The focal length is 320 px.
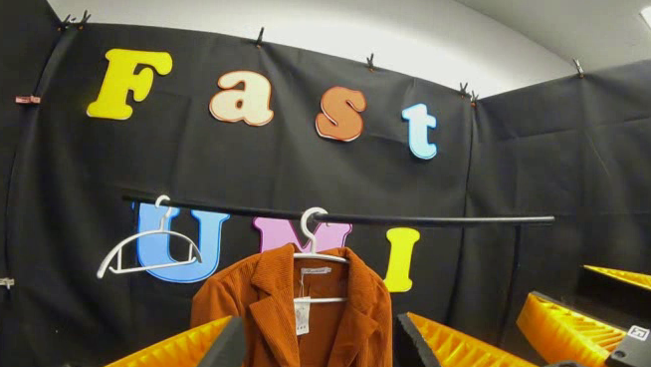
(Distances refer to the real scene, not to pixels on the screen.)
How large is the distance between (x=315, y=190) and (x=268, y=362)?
750mm

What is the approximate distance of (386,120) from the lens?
1.30m

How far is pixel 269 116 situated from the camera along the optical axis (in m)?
1.14

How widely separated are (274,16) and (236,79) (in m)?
0.81

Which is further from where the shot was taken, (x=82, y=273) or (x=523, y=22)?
(x=523, y=22)

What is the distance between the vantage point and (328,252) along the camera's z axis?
599 mm

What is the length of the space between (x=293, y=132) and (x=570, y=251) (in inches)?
45.87

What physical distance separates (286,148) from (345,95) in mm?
365

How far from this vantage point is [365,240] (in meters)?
1.21

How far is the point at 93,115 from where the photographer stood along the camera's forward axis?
908 mm

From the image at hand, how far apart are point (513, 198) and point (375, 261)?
1.987 ft

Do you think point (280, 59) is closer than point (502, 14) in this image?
Yes

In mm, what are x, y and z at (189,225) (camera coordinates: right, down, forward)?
(-457, 165, 996)

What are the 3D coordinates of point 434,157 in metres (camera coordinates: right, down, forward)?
(0.482, -0.130, 1.342)

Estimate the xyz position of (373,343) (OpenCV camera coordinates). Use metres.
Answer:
(0.103, 0.385, 0.592)

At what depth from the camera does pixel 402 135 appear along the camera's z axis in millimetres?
1311

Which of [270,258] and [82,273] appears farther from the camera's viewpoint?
[82,273]

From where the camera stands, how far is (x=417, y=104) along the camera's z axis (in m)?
1.36

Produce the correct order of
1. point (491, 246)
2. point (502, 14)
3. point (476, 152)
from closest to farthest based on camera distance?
point (491, 246) < point (476, 152) < point (502, 14)

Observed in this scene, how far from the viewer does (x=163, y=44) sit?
1.04 m

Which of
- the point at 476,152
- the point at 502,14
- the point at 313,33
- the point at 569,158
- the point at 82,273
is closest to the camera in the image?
the point at 82,273

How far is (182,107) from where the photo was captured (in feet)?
3.40

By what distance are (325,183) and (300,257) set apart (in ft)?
2.08
